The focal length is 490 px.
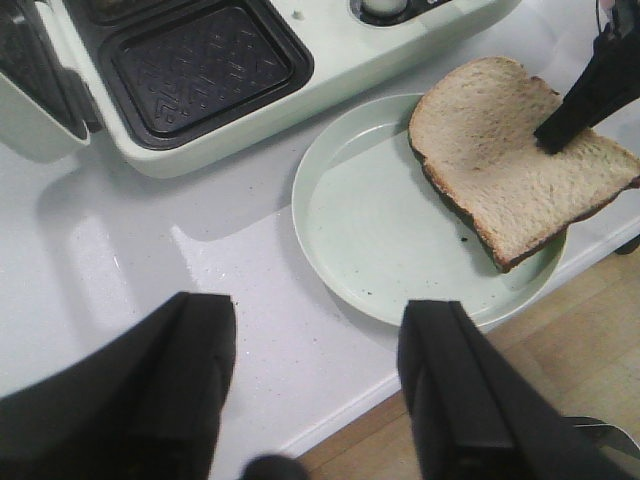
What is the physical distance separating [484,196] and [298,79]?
5.91 inches

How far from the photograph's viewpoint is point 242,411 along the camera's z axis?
0.299 m

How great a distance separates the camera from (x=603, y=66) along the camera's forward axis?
0.273m

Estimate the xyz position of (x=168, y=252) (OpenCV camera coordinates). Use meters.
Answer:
(-0.109, 0.025, 0.350)

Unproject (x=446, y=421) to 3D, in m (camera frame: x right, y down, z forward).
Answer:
(0.020, 0.032, 0.077)

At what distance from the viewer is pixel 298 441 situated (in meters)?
0.291

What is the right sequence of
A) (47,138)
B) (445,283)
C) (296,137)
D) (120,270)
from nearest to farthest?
(47,138) < (445,283) < (120,270) < (296,137)

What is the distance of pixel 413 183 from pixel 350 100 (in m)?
0.093

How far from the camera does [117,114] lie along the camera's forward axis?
33.4cm

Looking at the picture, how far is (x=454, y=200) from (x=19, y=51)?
0.893 feet

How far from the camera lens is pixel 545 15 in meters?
0.439

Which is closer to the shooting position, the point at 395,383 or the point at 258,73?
the point at 395,383

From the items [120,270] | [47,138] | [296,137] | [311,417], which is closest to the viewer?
[47,138]

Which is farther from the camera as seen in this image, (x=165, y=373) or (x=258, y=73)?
(x=258, y=73)

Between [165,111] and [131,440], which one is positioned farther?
[165,111]

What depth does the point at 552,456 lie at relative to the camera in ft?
0.221

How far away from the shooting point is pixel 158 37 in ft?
1.226

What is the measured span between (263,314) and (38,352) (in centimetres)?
14.7

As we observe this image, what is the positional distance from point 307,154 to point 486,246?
13.8cm

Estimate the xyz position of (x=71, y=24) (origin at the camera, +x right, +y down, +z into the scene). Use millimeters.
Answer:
(-187, -145, 371)

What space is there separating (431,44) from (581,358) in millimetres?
952

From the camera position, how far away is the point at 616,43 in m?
0.264

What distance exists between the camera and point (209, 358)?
91 mm
